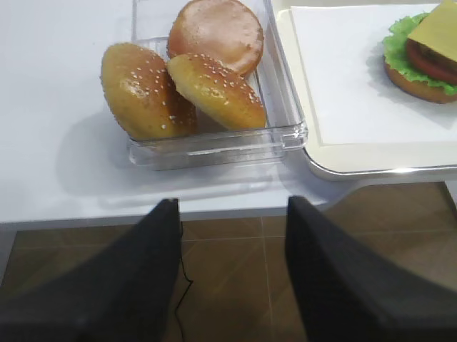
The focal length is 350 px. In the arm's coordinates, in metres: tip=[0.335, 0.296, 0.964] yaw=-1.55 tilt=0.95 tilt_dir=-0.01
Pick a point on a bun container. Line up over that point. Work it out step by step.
Bun container: at (213, 146)
Spot straight below the gripper: (221, 306)
Gap right in the image ~ -0.007 m
Gap up in the image ~ 0.099 m
Image right, in the arm's axes = (cos(yaw), sin(yaw)) = (cos(-1.55), sin(-1.55)) = (0.021, -1.000)
Image up, in the arm's axes = (-sin(yaw), cos(yaw)) = (1.000, 0.021)
Move = gap right * image right + gap up * image up = -0.007 * (0.021, -1.000) + 0.099 * (1.000, 0.021) = (0.099, 0.009) m
Goal = tip + move = (0.335, 0.296) + (0.099, 0.009) = (0.434, 0.305) m
Length of the move = sqrt(0.099**2 + 0.009**2) = 0.099 m
Lined up to begin with (within 0.02 m)? 0.099 >= 0.02, so no
